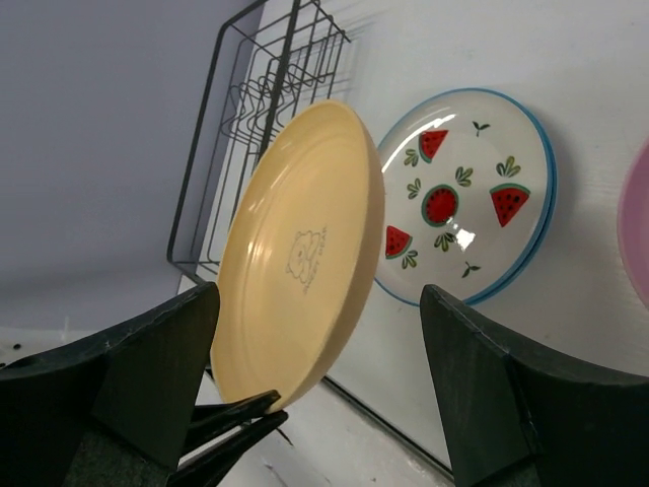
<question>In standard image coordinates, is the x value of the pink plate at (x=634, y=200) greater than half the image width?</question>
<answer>yes</answer>
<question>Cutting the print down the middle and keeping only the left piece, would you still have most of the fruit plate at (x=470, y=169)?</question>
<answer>no</answer>
